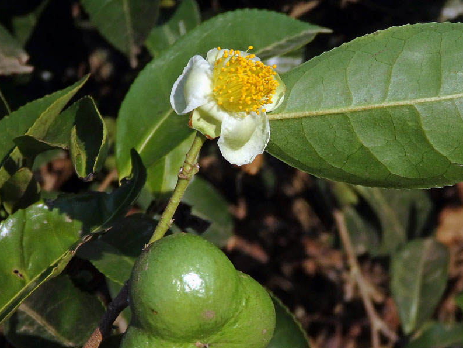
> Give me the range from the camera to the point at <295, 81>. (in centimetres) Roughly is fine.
approx. 21 cm
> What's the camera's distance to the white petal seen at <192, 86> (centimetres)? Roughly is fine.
approx. 20 cm
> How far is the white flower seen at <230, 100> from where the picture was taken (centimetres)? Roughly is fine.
approx. 20 cm
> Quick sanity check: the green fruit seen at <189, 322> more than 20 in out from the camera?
no
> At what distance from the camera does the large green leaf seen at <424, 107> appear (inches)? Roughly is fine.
approx. 8 in
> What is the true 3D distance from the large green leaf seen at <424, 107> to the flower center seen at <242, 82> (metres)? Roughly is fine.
approx. 0.04 m
